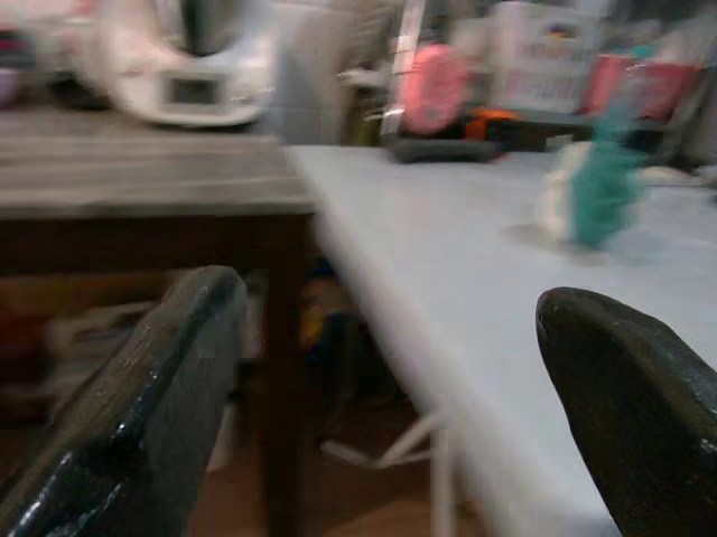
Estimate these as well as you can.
Report the depth value at the spot at 631,458. (in mm)
Approx. 70 millimetres.
How far is the spot at 91,345 from me, looking through this camera in mm?
Approx. 933 millimetres.
What's the z-distance of the spot at 195,83 from the camera in mm?
Approx. 808 millimetres.
What is the depth value of the spot at 426,309 in mm?
Approx. 327 millimetres.
Is distance camera to the spot at 254,82 smaller than 1000 millimetres?
Yep.
Does the spot at 520,49 appear closer to the camera than the spot at 199,444 in this picture?
Nope.
